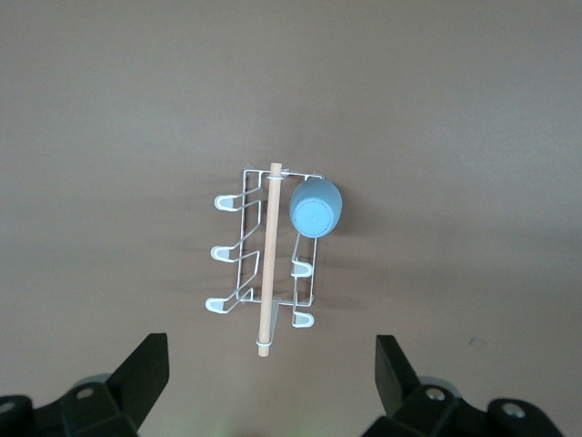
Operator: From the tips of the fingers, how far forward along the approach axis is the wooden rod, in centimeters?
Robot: 27.6 centimetres.
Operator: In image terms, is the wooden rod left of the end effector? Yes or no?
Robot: Yes.
